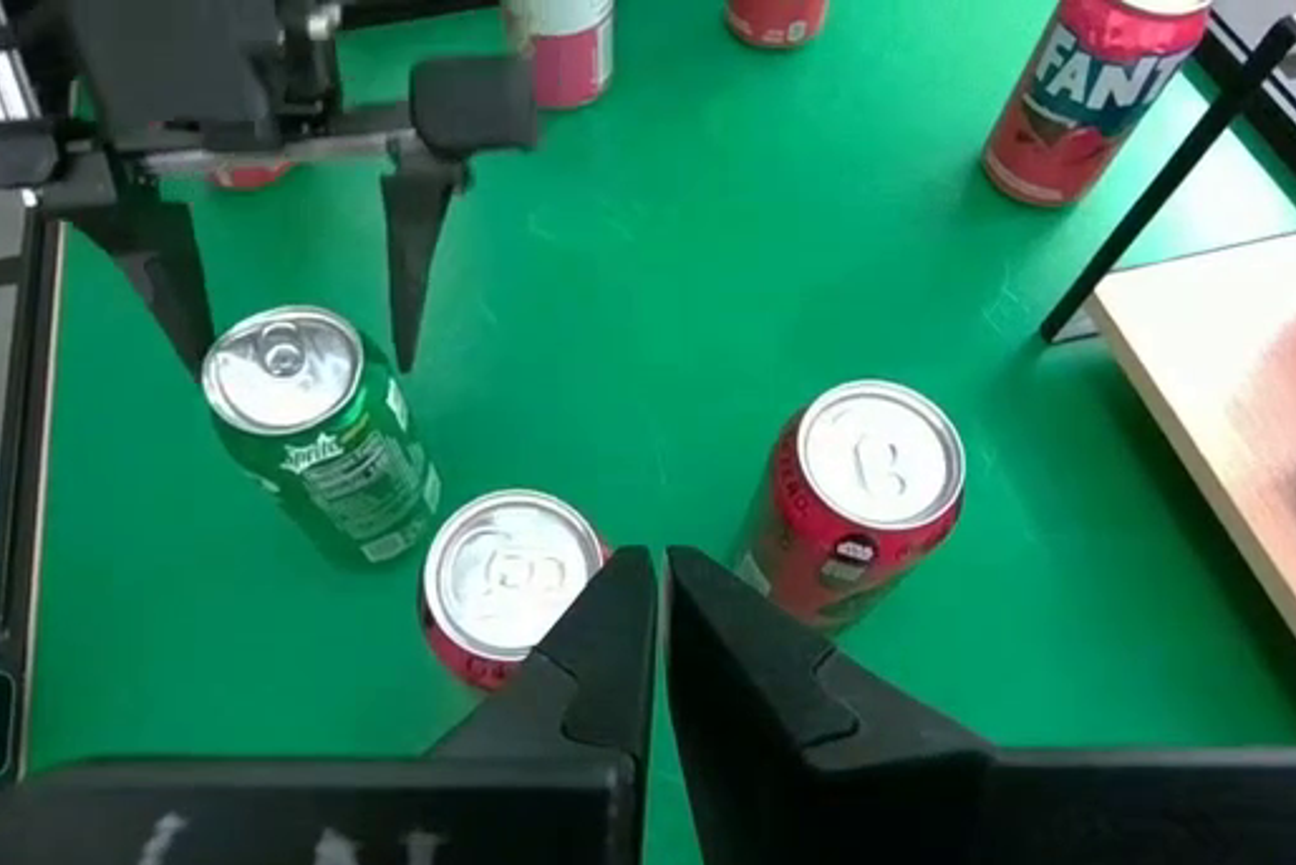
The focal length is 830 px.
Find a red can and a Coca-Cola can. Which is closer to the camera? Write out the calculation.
Red can: pixel (1115, 46), depth ≈ 37.9 cm
Coca-Cola can: pixel (515, 551), depth ≈ 25.3 cm
Depths: 25.3 < 37.9
Answer: Coca-Cola can
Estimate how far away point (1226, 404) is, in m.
0.360
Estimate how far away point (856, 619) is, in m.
0.332
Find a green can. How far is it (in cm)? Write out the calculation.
Pixel: (303, 392)
Edges: (268, 487), (392, 372)
Size in pixels = √((392 - 268)² + (487 - 372)²) = 169 px
Actual size ≈ 6.1 cm
Depth = focal length × actual size / size in pixels = 830 × 6.1 / 169 = 30.0 cm
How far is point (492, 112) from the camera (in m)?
0.257
